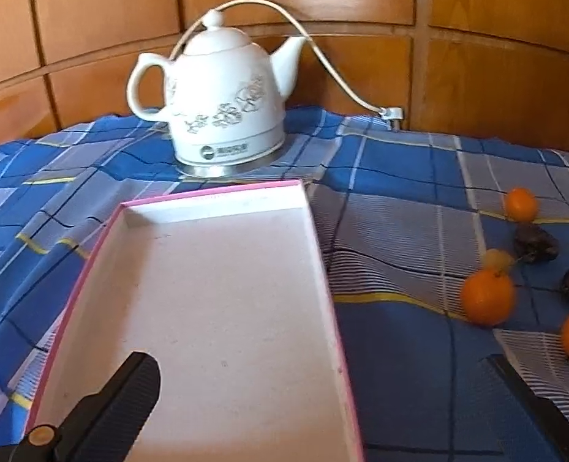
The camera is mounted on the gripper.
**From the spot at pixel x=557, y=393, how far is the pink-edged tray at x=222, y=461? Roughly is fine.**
approximately 20 centimetres

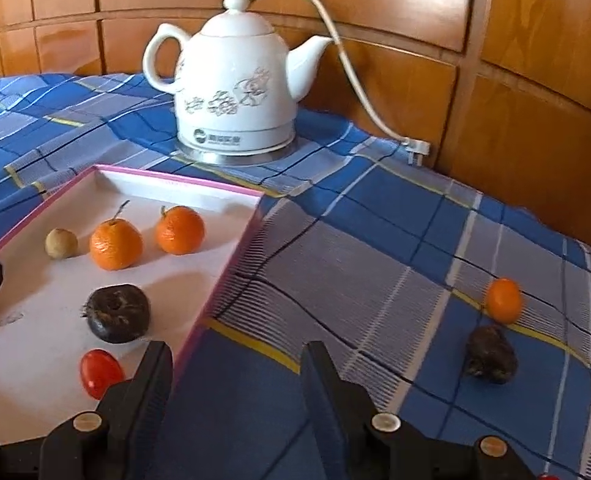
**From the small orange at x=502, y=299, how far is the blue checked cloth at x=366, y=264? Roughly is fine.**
approximately 12 centimetres

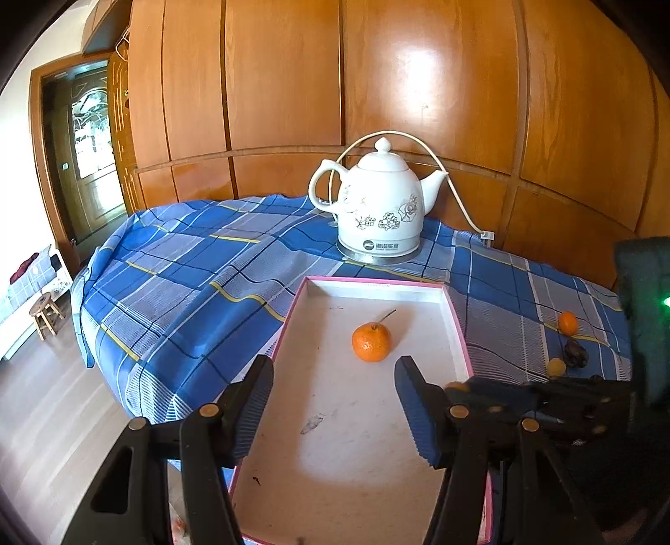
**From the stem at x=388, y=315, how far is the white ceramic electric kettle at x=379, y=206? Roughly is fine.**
approximately 16 centimetres

